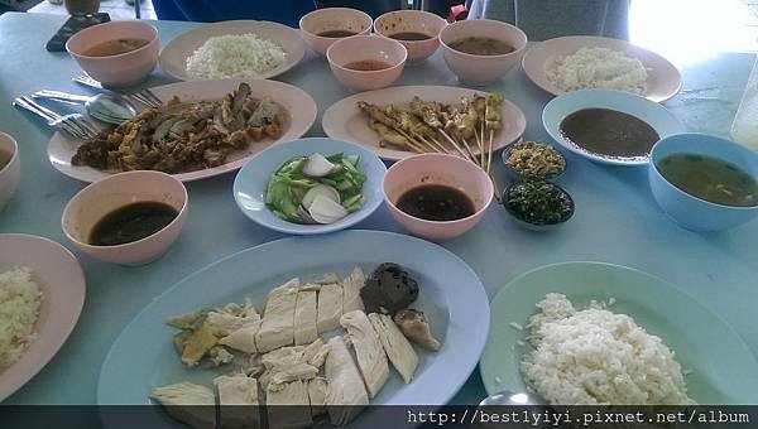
Seen from the camera, of point x=118, y=213 and the white plate of satay seen at x=425, y=121 the further one is the white plate of satay seen at x=425, y=121.
In this image, the depth of the plate of steamed rice seen at x=600, y=67 is roughly 32.3in.
The camera sees the white plate of sliced chicken seen at x=192, y=131 at a depth of 29.6in.
Of point x=298, y=148 and point x=29, y=280, the camera is farther from point x=298, y=148.
The picture puts point x=104, y=115 at a depth of 30.4in.
Going straight from the plate of steamed rice seen at x=600, y=67 to point x=104, y=115 covers 24.5in.
